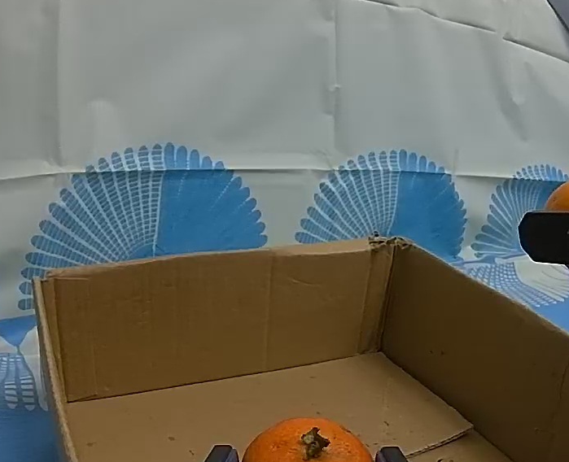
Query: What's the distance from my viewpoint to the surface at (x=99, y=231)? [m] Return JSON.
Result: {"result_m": 0.578}
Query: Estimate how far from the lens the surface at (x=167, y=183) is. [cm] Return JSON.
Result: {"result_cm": 61.1}
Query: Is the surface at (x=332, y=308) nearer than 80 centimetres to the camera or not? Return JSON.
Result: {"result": true}
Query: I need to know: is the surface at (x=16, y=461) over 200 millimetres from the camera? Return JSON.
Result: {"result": true}
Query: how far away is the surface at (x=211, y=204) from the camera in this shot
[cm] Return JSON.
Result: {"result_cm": 64.1}
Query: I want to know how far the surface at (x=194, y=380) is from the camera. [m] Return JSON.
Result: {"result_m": 0.443}
